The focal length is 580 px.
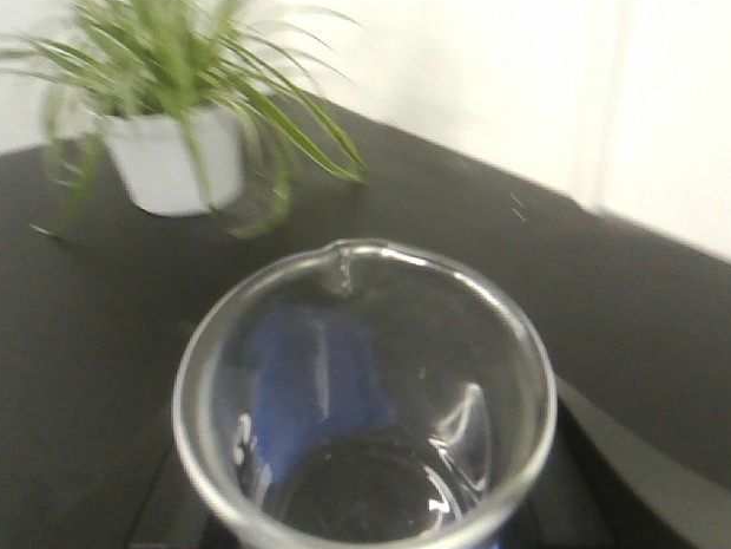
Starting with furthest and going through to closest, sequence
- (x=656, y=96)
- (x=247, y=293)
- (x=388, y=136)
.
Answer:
(x=388, y=136), (x=656, y=96), (x=247, y=293)

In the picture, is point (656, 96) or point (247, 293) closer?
point (247, 293)

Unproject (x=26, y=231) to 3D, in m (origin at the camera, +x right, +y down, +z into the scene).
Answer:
(-0.437, -0.055, 0.761)

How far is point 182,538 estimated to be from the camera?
7.8 cm

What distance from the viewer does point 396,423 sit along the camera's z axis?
0.122 metres

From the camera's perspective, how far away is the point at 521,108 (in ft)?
2.502

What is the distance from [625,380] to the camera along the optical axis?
48.5 centimetres

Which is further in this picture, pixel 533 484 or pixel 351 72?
pixel 351 72

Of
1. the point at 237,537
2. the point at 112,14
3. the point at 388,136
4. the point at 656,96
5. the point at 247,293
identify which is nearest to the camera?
the point at 237,537

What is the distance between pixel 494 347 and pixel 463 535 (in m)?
0.039

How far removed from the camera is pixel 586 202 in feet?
2.360

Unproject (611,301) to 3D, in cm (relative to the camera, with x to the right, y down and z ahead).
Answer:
(24.0, 2.6, 57.4)

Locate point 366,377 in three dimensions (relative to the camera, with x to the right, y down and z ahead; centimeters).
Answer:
(0.0, 2.1, 12.2)

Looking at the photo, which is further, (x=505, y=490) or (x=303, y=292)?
(x=303, y=292)

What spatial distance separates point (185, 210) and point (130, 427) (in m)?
0.363

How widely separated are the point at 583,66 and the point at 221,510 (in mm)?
700

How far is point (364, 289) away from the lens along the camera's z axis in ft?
0.389

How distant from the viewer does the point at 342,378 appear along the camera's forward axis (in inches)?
4.78

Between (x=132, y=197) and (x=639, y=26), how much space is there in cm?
67.2

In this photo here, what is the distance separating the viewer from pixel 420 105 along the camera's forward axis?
3.048 feet

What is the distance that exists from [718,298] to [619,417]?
20.8 cm

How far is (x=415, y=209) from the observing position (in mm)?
758

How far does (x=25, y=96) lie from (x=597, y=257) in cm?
92.2
